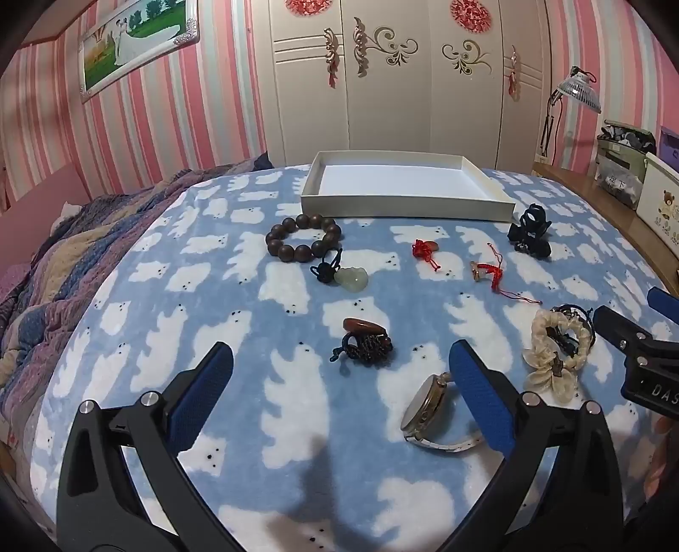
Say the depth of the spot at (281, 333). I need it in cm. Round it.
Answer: The camera is 22 centimeters from the spot at (281, 333).
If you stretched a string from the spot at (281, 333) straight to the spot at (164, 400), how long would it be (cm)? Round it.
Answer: Straight line: 15 centimeters.
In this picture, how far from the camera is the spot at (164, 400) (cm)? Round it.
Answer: Close to 6 centimeters.
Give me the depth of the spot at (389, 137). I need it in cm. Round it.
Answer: Roughly 111 centimeters.
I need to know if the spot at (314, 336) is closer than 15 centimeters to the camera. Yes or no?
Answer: no
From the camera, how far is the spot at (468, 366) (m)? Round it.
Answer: 0.09 meters, roughly.
